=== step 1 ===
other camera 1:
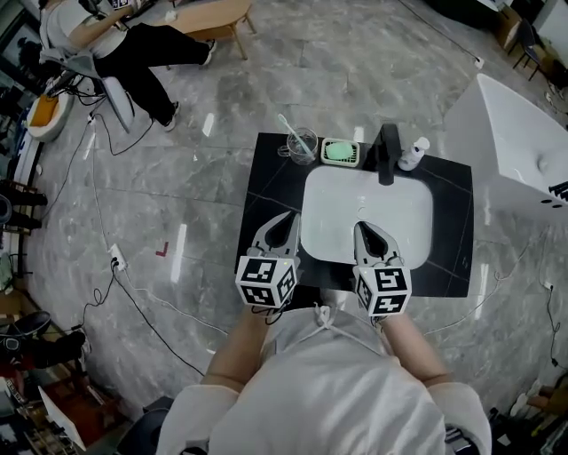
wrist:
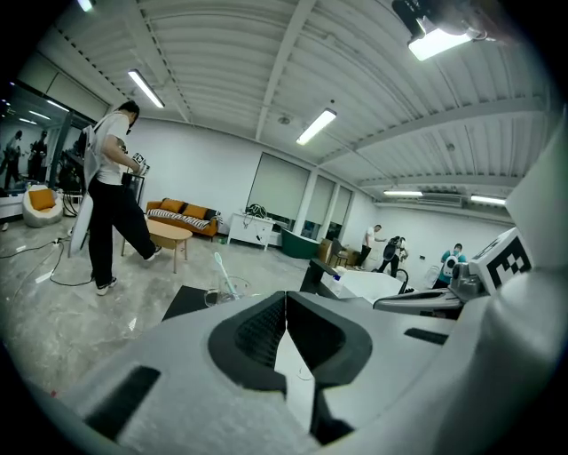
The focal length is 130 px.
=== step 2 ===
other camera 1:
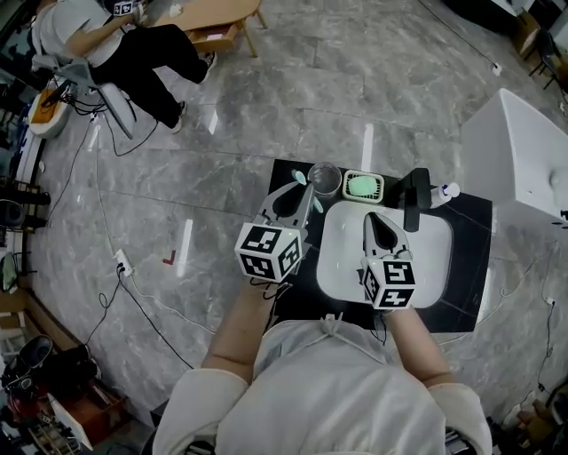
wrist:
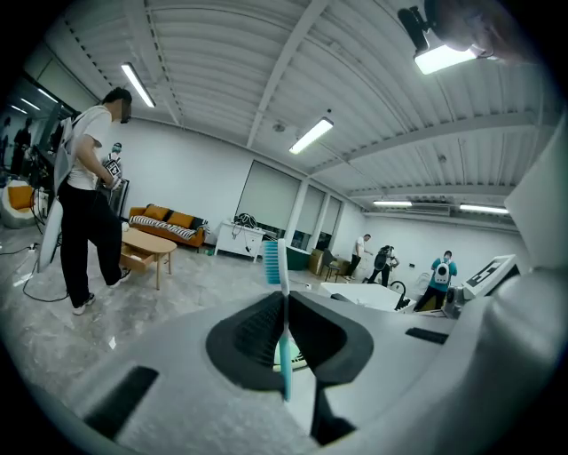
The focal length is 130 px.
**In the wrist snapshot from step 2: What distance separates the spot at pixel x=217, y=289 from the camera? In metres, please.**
1.62

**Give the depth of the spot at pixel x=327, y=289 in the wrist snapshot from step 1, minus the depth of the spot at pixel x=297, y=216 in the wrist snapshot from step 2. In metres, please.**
-3.78

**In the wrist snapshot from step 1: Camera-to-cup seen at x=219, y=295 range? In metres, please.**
0.31

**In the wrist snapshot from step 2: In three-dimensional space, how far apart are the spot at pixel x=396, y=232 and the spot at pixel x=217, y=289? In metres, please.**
5.50

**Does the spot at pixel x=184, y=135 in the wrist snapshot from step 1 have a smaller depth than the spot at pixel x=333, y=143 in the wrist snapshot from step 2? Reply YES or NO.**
NO

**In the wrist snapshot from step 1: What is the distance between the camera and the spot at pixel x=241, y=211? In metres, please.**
3.63

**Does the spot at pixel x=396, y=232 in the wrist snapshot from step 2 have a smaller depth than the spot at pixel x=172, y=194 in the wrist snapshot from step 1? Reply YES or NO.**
NO

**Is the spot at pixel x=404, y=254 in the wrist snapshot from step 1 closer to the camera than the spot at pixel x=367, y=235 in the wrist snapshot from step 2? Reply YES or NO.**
YES

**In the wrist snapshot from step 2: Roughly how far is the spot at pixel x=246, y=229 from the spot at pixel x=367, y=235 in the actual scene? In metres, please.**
3.76

